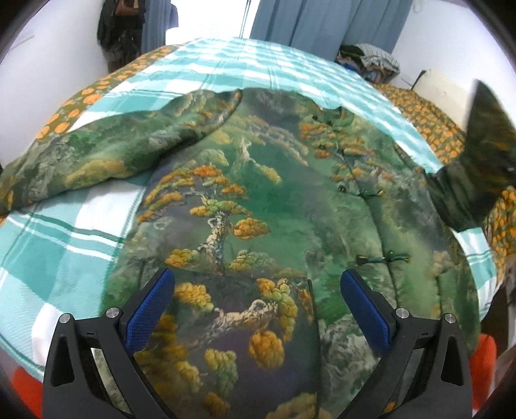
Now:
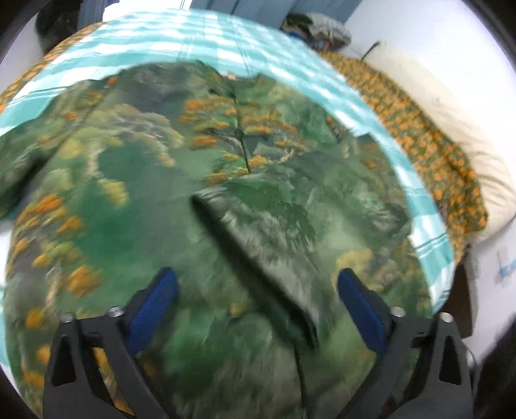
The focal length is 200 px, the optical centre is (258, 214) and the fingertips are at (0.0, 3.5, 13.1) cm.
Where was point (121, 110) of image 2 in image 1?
[254, 120]
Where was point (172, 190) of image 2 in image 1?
[313, 180]
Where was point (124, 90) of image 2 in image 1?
[251, 106]
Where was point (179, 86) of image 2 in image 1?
[290, 110]
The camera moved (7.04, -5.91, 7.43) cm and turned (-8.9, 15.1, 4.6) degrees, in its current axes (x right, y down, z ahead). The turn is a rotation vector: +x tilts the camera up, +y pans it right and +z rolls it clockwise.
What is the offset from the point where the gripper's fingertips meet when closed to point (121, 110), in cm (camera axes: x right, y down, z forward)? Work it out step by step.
In image 1: (254, 120)
Lens distortion: too large to triangulate
Depth ≈ 16.5 cm
Right of the camera ≈ -15.8 cm
Down from the camera ≈ -12.0 cm
Offset = (right, down, depth) − fingertips = (-15.8, -12.0, 16.5) − (0.0, 3.5, 13.1) = (-15.8, -15.5, 3.4) cm
Between the fingers? no
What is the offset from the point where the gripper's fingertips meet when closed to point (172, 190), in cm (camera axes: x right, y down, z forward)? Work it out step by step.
In image 1: (313, 180)
Lens distortion: too large to triangulate
Depth ≈ 15.2 cm
Right of the camera ≈ -7.0 cm
Down from the camera ≈ -2.0 cm
Offset = (right, down, depth) − fingertips = (-7.0, -2.0, 15.2) − (0.0, 3.5, 13.1) = (-7.0, -5.5, 2.1) cm
Between the fingers? no
